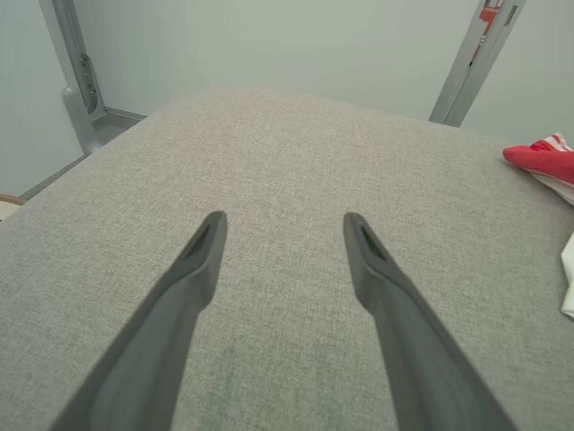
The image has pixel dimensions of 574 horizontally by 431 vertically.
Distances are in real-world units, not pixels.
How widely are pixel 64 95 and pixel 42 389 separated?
0.68 meters

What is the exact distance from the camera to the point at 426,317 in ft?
0.23

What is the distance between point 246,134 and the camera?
12.11 inches

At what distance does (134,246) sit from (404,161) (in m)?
0.25

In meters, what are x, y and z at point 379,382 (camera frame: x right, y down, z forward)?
(0.047, 0.085, 0.152)

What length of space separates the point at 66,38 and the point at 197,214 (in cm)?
91.7

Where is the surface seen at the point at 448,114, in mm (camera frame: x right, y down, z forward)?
(368, -231, 671)

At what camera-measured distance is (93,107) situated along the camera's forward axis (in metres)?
0.88

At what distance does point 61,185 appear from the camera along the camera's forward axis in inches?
9.72

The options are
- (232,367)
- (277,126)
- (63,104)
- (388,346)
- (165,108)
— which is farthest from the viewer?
(63,104)

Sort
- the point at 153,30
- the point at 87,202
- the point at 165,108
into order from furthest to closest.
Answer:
the point at 153,30 → the point at 165,108 → the point at 87,202

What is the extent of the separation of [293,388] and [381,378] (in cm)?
4.6

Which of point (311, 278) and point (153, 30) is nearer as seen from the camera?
point (311, 278)

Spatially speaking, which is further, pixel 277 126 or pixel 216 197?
pixel 277 126

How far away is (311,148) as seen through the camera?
0.29 m

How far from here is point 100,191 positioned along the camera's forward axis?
0.763 feet

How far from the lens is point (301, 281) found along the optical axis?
0.608 feet

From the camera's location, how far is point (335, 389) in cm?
14.8

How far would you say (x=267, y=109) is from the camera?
14.26 inches

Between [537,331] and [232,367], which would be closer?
[232,367]

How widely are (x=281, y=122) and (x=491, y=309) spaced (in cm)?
26.1

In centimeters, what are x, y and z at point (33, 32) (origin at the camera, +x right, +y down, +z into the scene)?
(-47.5, -34.4, 49.6)

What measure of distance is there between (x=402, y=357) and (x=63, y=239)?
0.732 feet
